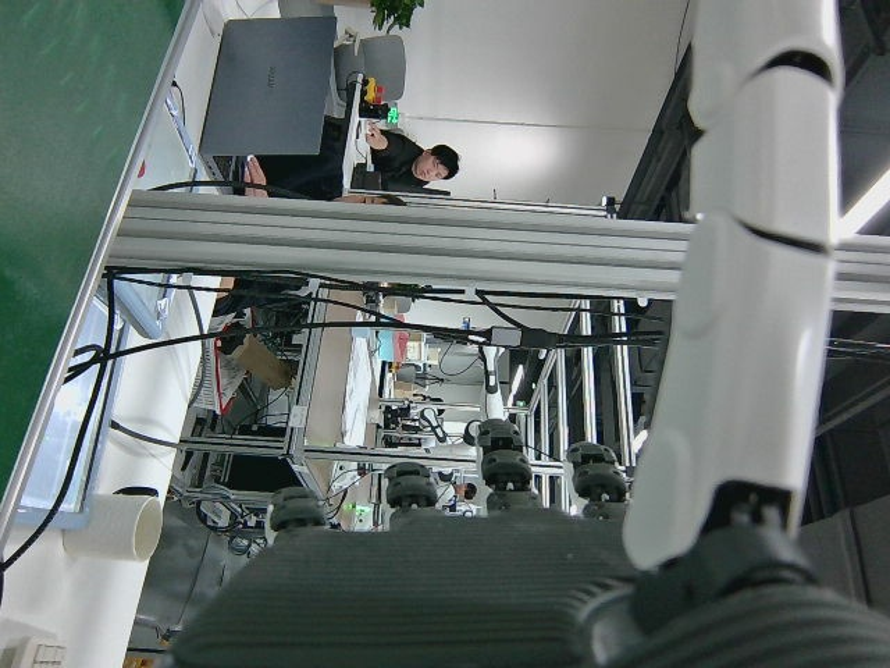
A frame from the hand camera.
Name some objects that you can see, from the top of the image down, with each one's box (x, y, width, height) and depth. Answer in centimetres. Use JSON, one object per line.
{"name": "gray laptop", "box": [200, 17, 137, 161], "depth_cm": 121.1}
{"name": "white paper roll", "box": [63, 494, 100, 67], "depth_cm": 84.7}

